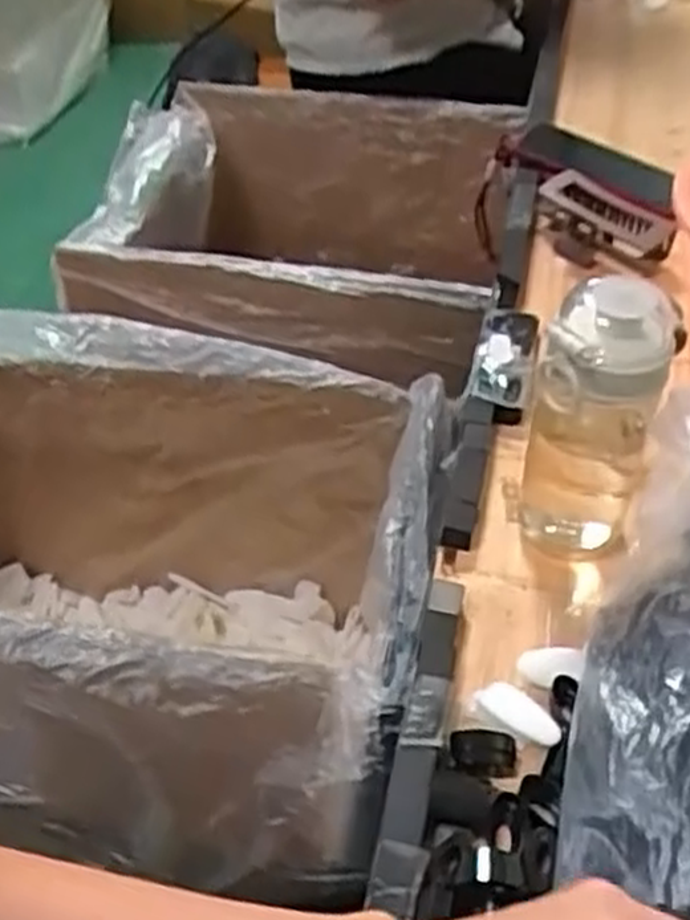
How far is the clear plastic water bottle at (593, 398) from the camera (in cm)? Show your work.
Opposite edges: (634, 276), (547, 550)
Physical span ~ 16.4 cm
Span in the image = sqrt((634 - 547)**2 + (550 - 276)**2) = 287 px
Focal length ~ 1010 px
Distance from the camera = focal length * physical span / span in the image = 1010 * 16.4 / 287 = 57.7 cm
